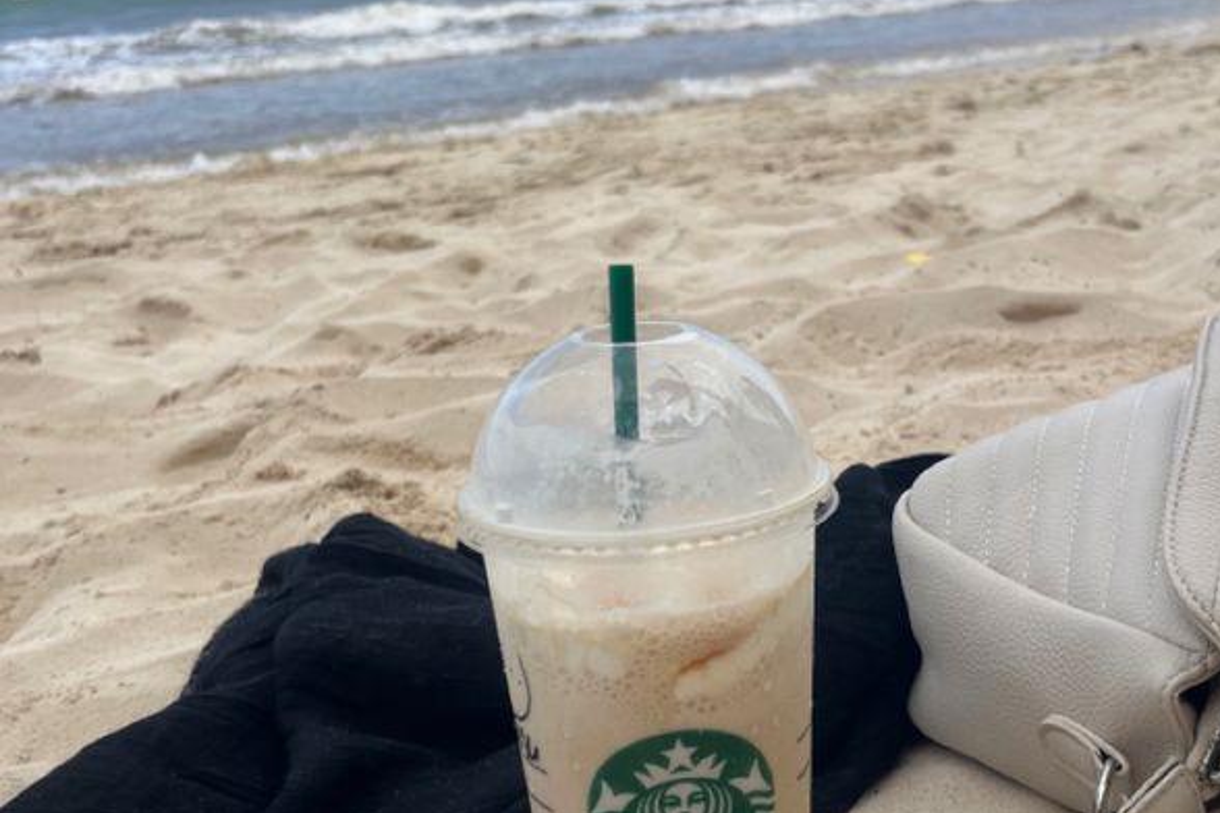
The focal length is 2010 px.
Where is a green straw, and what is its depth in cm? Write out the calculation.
Position in the image: (625, 351)
Edges: (621, 266), (627, 440)
Size in the image = sqrt((627 - 621)^2 + (440 - 266)^2) = 174 px
Physical size ≈ 4.6 cm
Distance from the camera = focal length * physical size / size in the image = 2010 * 4.6 / 174 = 53.1 cm
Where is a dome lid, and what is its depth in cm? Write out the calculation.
Position in the image: (654, 471)
Edges: (476, 463), (803, 430)
Size in the image = sqrt((803 - 476)^2 + (463 - 430)^2) = 329 px
Physical size ≈ 8.7 cm
Distance from the camera = focal length * physical size / size in the image = 2010 * 8.7 / 329 = 53.2 cm
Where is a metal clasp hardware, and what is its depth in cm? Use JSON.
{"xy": [1104, 807], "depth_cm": 57.0}
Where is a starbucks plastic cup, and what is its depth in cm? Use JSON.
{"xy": [658, 654], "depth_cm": 52.2}
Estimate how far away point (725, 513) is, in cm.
52.0
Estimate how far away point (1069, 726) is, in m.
0.583
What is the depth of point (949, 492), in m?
0.659
